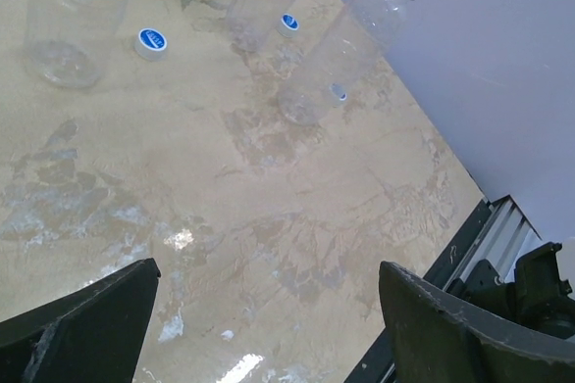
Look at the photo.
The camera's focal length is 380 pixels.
If I tell you to grab whichever is farther left in the image, which do you take, the bottle seen at (363, 30) or the blue-topped white screw cap seen at (151, 43)? Answer: the blue-topped white screw cap
Suppose the bottle seen at (363, 30) and the blue-topped white screw cap seen at (151, 43) switched positions. On which side of the bottle seen at (363, 30) would the blue-topped white screw cap seen at (151, 43) then be, right or left? Answer: right
